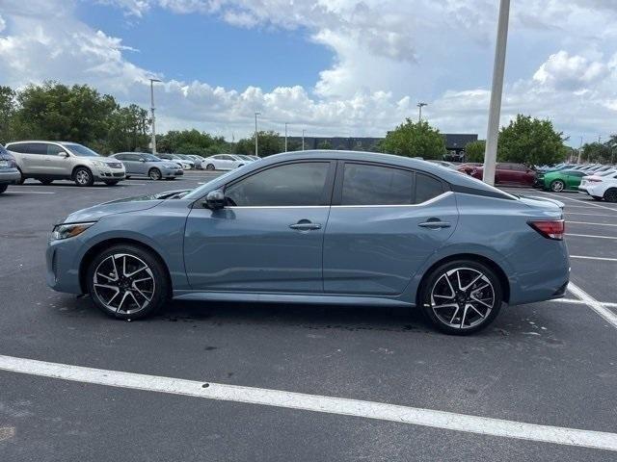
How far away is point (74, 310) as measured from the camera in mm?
4867

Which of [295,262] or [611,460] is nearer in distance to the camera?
[611,460]

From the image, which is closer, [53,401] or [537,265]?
[53,401]

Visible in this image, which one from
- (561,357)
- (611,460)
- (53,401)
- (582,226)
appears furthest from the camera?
(582,226)

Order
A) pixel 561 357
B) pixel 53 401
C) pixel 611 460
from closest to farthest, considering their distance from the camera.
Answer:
pixel 611 460 < pixel 53 401 < pixel 561 357

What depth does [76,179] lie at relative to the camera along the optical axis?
1872 cm

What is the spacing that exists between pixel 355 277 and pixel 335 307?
0.85m

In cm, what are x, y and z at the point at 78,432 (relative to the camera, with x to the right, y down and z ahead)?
(-129, 114, 288)

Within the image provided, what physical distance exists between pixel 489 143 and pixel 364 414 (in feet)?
35.2

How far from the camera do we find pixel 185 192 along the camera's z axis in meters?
5.00

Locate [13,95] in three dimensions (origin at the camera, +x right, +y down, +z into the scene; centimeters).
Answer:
(-3137, -1438, 5431)

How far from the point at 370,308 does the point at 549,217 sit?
188cm

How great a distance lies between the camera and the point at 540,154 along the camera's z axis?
131 feet

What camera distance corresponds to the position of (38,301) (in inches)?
201

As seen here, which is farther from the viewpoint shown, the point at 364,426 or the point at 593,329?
the point at 593,329

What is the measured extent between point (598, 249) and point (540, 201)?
203 inches

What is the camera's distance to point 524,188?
97.9 feet

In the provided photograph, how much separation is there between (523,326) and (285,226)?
7.99 feet

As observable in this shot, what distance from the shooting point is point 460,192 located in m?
4.49

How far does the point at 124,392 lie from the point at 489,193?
132 inches

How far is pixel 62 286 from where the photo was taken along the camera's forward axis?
15.3 feet

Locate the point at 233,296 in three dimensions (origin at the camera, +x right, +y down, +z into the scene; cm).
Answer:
(-66, 58, 453)

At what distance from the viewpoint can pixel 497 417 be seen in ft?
10.4
